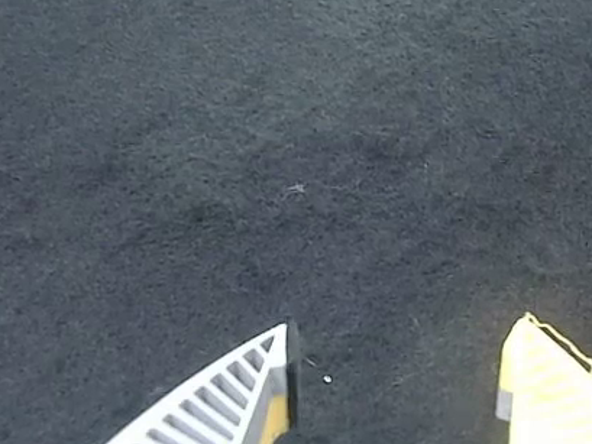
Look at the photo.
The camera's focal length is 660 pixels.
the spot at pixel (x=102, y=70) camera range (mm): 214
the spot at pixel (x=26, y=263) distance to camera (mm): 181
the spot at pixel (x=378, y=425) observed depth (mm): 170
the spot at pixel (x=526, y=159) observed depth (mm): 215
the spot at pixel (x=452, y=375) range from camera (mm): 178
